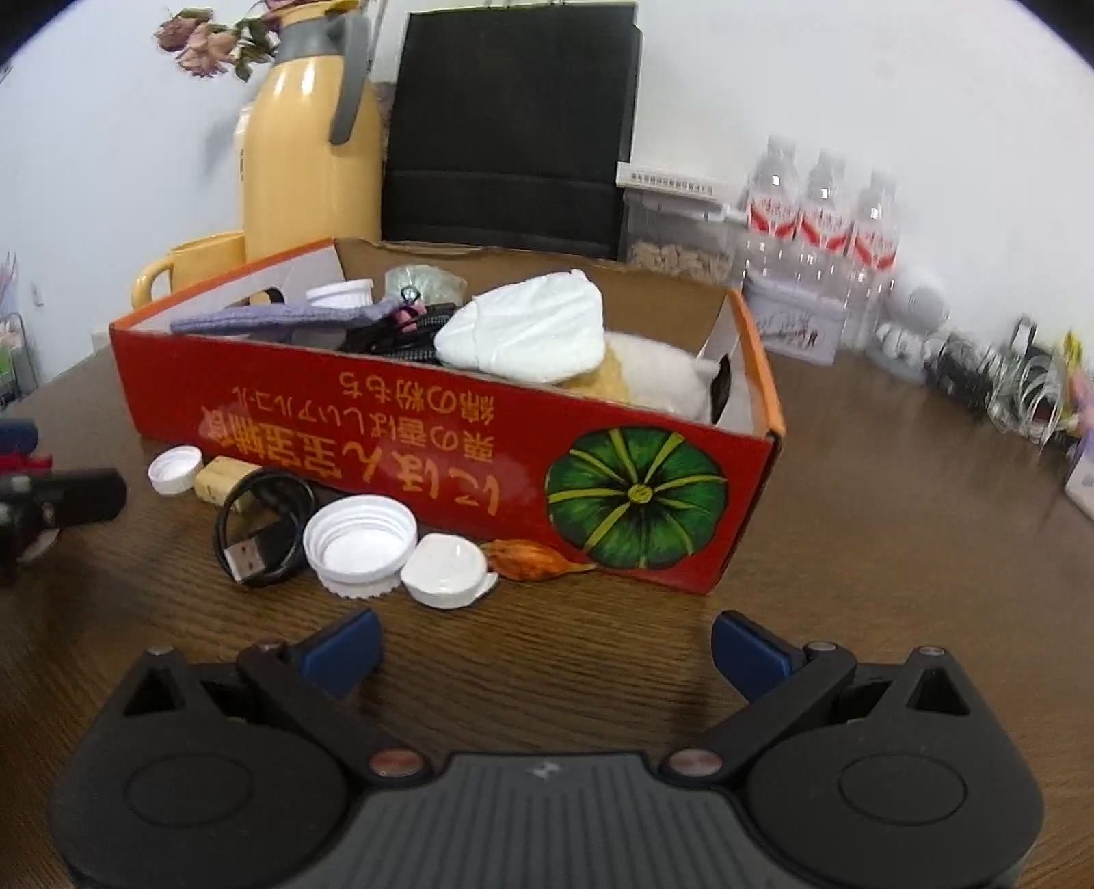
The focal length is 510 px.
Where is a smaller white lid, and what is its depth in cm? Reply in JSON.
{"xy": [448, 570], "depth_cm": 16.6}
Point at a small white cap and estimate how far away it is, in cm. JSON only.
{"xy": [175, 469], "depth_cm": 19.5}
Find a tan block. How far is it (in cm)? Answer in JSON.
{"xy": [222, 479], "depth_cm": 19.0}
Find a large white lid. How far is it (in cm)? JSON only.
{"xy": [358, 544], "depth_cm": 16.6}
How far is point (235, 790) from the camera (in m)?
0.04
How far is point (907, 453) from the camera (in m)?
0.31
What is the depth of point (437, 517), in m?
0.19
